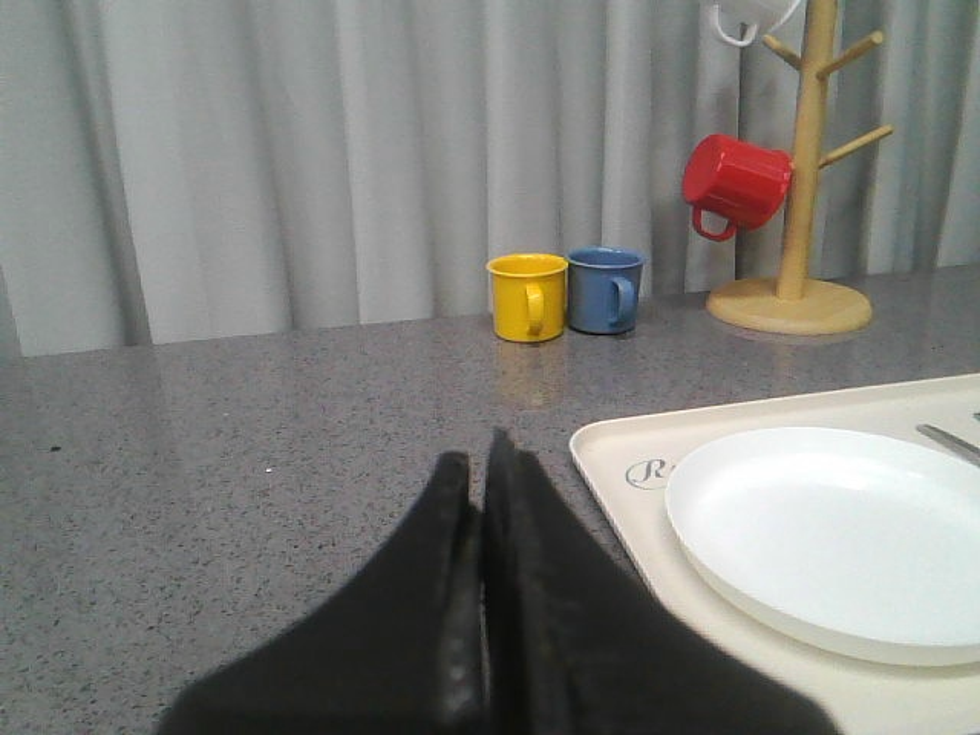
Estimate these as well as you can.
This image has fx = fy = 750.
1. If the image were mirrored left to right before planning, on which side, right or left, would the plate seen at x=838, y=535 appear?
left
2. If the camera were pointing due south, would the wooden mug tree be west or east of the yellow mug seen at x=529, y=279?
west
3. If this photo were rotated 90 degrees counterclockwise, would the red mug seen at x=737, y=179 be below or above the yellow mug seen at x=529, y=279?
above
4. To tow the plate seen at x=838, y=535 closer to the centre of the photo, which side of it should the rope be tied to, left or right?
left
